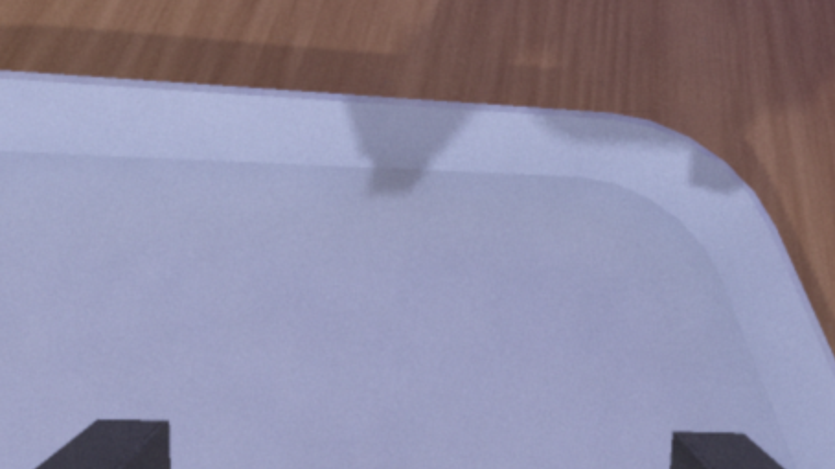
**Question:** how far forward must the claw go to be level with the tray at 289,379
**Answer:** 0.110 metres

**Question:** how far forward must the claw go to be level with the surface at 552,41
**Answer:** 0.247 metres

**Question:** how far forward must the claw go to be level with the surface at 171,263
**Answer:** 0.125 metres

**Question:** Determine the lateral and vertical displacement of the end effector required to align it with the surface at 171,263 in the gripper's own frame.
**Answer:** Left: 0.074 metres and up: 0.017 metres

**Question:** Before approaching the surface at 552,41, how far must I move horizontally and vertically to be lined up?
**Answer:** Right: 0.053 metres and up: 0.095 metres

